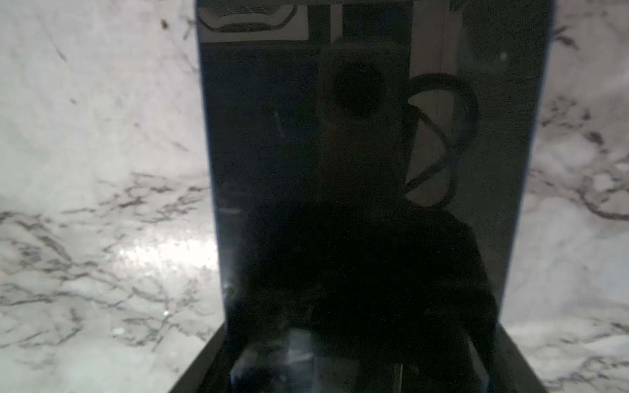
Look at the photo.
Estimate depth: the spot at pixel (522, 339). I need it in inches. 3.8
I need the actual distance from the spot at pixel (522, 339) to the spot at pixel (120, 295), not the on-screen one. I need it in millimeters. 135
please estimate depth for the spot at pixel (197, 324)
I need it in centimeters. 10.5
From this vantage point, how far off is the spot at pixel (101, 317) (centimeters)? 10.7
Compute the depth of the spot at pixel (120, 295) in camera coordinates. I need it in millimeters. 102
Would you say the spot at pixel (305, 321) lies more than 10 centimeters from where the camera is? nope
